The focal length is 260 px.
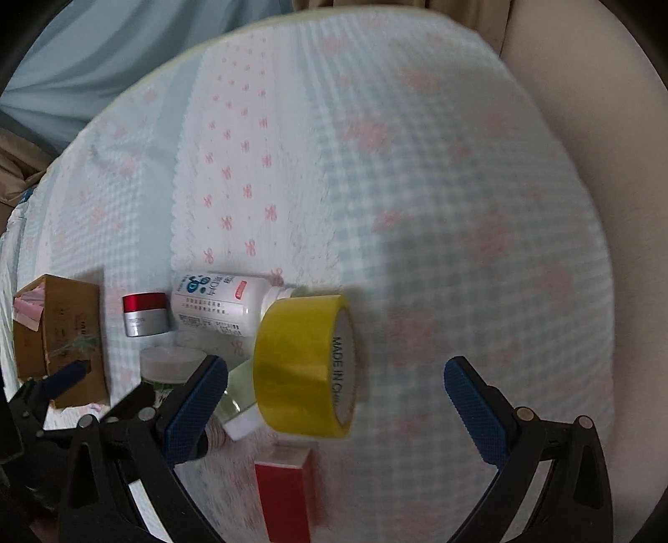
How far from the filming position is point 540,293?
6.99 inches

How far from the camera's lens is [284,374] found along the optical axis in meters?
0.12

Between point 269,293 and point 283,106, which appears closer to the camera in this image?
point 269,293

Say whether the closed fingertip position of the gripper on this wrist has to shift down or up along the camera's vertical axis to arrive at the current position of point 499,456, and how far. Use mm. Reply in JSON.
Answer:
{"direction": "down", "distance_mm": 18}

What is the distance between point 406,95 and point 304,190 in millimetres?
165

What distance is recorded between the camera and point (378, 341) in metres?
0.19

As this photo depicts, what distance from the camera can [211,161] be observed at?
0.794 ft

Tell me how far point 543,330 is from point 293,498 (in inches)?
10.10

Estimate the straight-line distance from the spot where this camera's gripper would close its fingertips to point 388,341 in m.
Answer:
0.07

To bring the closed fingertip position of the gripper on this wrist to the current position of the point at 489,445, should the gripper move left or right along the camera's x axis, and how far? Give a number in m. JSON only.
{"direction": "right", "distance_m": 0.050}

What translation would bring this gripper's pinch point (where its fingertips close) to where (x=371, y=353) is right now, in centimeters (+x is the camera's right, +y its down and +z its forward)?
(2.6, 1.8, 6.3)

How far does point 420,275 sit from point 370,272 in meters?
0.04

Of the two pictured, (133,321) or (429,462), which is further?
(133,321)

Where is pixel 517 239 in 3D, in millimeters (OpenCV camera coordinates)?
(164, -39, 188)

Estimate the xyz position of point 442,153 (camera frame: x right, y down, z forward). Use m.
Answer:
(0.102, -0.125, 0.208)

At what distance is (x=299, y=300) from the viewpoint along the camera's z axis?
0.15 m

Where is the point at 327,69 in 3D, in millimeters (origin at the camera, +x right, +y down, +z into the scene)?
(-11, -269, 240)

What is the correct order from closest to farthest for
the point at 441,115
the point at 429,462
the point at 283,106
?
the point at 429,462, the point at 441,115, the point at 283,106

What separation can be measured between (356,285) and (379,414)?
4.17 inches

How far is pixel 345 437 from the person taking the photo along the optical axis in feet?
0.60

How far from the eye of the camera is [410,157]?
0.695 feet

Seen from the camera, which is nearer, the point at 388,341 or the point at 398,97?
the point at 388,341

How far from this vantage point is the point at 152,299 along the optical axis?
7.95 inches

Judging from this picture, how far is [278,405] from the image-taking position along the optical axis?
12.4 cm

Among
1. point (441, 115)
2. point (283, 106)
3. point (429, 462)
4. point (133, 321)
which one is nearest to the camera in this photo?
point (429, 462)

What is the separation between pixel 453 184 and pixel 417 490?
28.0 cm

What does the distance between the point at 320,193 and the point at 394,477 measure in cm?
26.0
